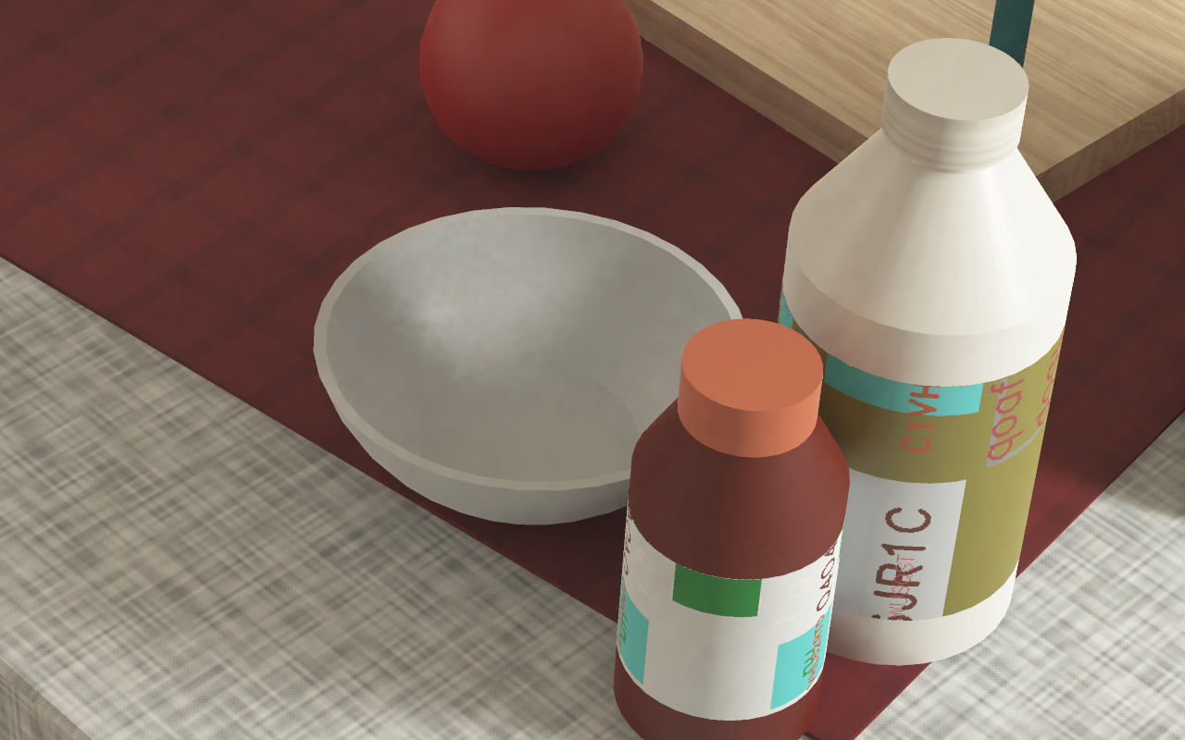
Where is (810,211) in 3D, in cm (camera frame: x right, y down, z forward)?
(4.8, -3.5, 69.1)

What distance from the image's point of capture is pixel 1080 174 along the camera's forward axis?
87.9 centimetres

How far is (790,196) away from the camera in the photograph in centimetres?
87.2

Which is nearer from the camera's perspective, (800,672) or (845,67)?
(800,672)

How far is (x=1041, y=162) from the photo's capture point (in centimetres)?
86.6

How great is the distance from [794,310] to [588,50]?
0.554ft

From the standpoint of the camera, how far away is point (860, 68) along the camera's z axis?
0.896m

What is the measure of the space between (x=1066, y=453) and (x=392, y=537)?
173 mm

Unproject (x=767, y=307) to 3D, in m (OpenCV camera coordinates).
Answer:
(0.046, -0.017, 0.835)

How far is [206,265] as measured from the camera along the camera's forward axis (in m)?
0.836

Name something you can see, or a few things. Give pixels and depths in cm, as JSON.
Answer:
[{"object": "bowl", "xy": [513, 356], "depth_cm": 80.6}]

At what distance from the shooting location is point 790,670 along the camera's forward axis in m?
0.696

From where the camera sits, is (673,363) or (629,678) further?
(673,363)

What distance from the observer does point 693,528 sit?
66.7cm

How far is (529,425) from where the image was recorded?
2.587 feet

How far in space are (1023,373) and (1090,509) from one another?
4.22 inches

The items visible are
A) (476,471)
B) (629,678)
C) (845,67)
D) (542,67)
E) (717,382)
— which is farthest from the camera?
(845,67)

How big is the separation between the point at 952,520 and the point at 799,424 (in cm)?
6.5
